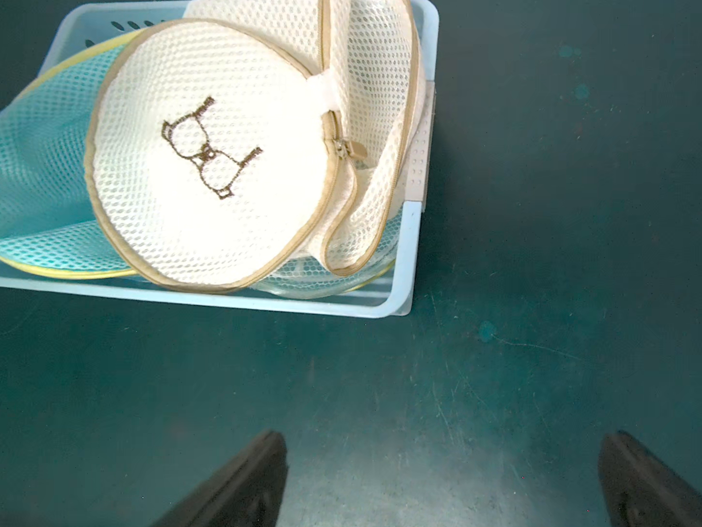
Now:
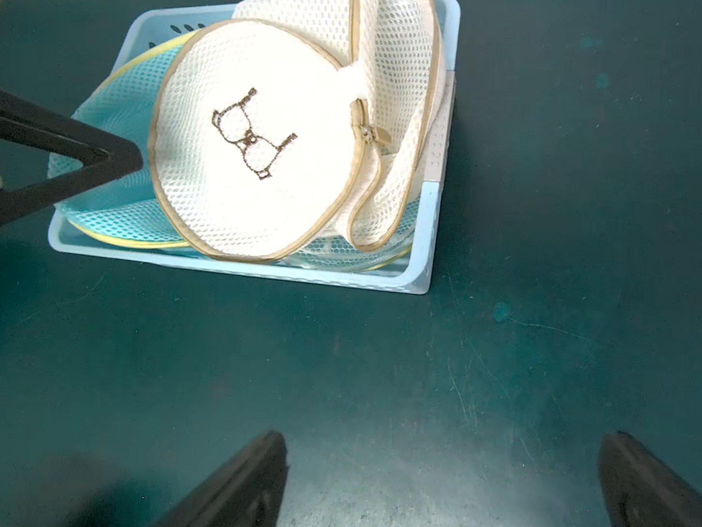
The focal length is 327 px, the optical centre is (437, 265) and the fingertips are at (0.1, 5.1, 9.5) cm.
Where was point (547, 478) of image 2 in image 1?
[540, 505]
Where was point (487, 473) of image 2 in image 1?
[477, 504]
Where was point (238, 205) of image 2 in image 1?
[195, 228]
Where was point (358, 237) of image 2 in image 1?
[334, 259]
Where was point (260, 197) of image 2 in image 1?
[221, 218]
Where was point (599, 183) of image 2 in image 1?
[582, 196]
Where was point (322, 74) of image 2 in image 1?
[289, 83]
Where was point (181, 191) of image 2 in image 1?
[126, 212]
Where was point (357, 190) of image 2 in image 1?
[331, 209]
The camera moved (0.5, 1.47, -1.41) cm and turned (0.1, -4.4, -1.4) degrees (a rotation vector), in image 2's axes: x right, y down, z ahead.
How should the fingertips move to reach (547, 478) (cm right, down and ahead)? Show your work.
Same point in image 1: (540, 505)
Lens distortion: small
Corrected for the turn = (540, 505) rotated by (-0.1, 4.4, 1.4) degrees = (562, 515)
Parallax in y = 515 - 478 = 37 px
Pixels from centre = 515 - 265 = 250 px
Depth = (focal length * move down - pixels from centre * move ahead) / parallax = (327 * 1.47 - 250 * (-1.41)) / 37 = (480.69 - (-352.5)) / 37 = 833.19 / 37 = 22.5 cm
Right of the camera: about 7.5 cm
Down from the camera: about 13.7 cm
Offset = (right, down, depth) - fingertips = (7.5, 13.7, 22.5) - (0.1, 5.1, 9.5) = (7.4, 8.6, 13.0) cm
Between the fingers? no
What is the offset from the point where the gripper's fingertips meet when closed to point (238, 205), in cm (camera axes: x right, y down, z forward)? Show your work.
Same point in image 1: (195, 228)
Lens distortion: small, but non-square pixels can throw off triangulation
Depth by eye: about 24.0 cm
Right of the camera: about -14.7 cm
Down from the camera: about -4.1 cm
Offset = (right, down, depth) - fingertips = (-14.7, -4.1, 24.0) - (0.1, 5.1, 9.5) = (-14.8, -9.2, 14.5) cm
Between the fingers? no
